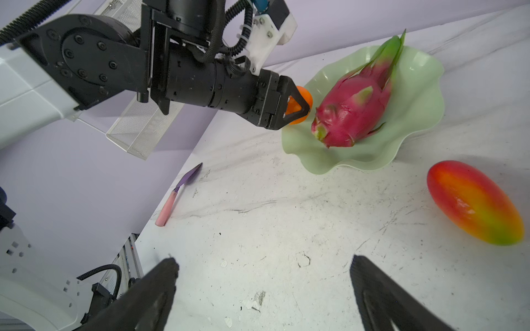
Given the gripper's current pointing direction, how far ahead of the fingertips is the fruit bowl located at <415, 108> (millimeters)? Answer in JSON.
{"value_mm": 183}
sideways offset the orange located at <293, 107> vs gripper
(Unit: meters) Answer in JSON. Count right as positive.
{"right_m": 0.052}
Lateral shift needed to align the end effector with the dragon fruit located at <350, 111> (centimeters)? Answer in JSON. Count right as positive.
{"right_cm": 12.2}
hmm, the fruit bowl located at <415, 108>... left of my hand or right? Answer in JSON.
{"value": "right"}
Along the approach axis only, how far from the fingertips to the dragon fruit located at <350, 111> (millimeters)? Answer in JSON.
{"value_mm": 188}
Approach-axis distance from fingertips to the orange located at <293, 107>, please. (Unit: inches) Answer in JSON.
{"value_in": 8.9}
